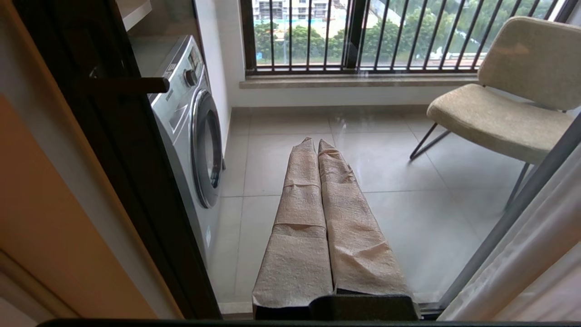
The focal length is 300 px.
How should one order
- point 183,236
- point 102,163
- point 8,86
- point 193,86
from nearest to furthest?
point 8,86 → point 102,163 → point 183,236 → point 193,86

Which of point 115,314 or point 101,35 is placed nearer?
point 101,35

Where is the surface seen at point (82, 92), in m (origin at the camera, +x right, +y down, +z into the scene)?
(-0.286, -0.108, 0.390)

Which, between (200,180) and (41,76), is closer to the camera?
(41,76)

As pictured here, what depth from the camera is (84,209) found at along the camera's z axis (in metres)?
0.51

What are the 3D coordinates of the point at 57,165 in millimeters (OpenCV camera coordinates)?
(-365, -12, 447)

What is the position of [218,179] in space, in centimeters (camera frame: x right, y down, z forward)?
(-34.2, 3.3, 134.5)

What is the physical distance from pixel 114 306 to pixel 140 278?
0.376 ft

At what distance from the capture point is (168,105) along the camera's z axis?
2.845 ft

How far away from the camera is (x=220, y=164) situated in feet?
4.62

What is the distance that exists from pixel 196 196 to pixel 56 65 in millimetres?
701

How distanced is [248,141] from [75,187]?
1529 millimetres

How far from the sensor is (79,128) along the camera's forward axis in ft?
1.59

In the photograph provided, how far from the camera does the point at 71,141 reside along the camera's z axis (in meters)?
0.47

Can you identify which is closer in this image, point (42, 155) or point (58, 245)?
point (42, 155)

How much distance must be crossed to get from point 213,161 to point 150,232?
0.71m

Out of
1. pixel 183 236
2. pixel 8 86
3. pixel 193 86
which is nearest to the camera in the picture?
pixel 8 86

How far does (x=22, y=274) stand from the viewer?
59.2cm

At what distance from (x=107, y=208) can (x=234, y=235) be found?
3.063 ft

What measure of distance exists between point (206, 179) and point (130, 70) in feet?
2.35

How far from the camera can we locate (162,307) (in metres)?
0.83

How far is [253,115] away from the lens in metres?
2.20

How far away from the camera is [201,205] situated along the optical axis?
1.14 meters
